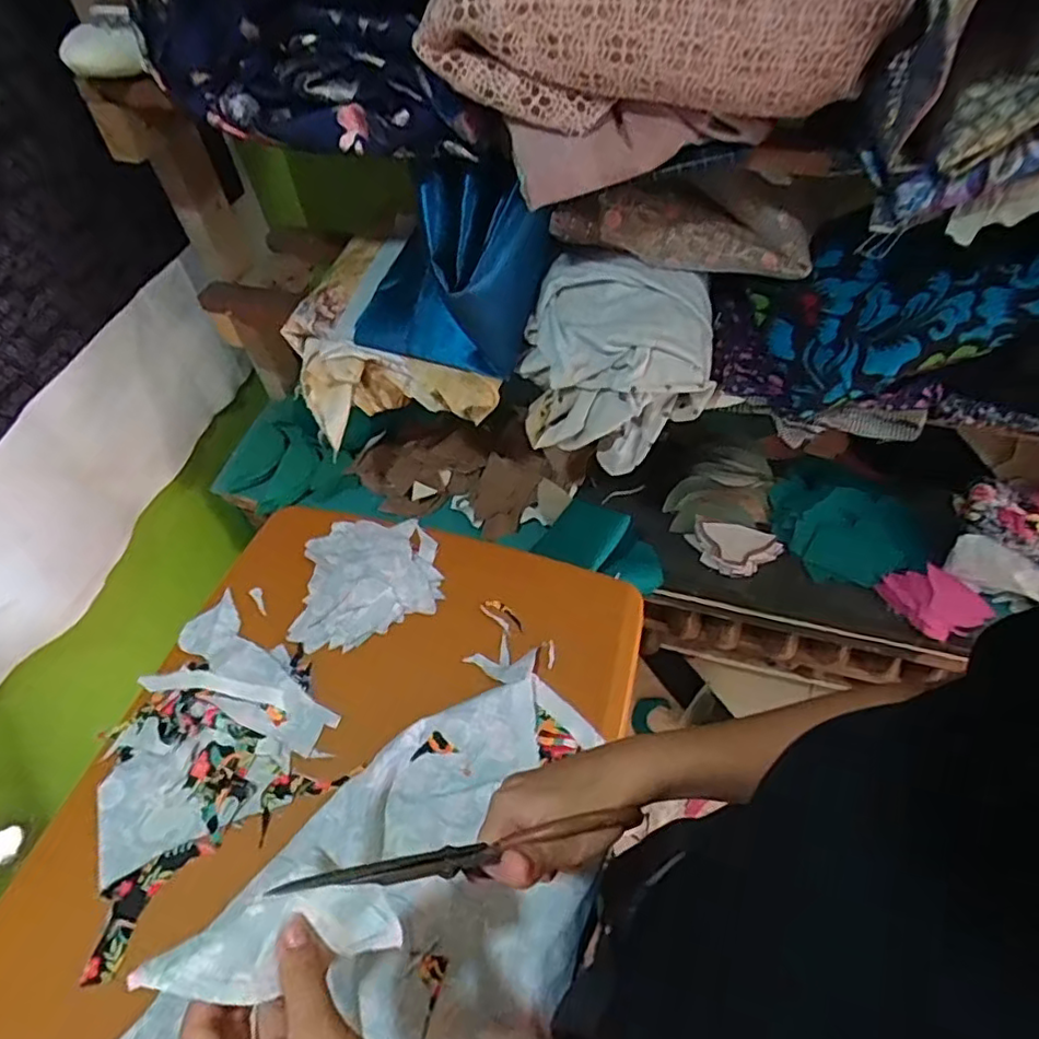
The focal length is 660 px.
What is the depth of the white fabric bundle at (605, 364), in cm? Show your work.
Endpoints: (616, 254), (616, 476)
Real size ≈ 23.3 cm
Size in the image = 476 − 254 = 222 px
Distance from the camera = focal length × real size ÷ size in the image = 660 × 23.3 ÷ 222 = 69.3 cm
